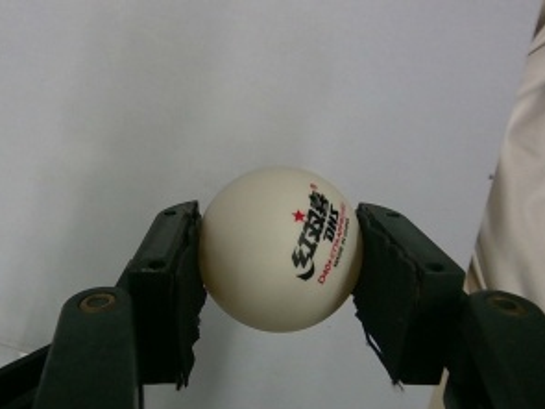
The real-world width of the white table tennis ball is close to 3.7 centimetres.
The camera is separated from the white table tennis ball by 8.4 centimetres.
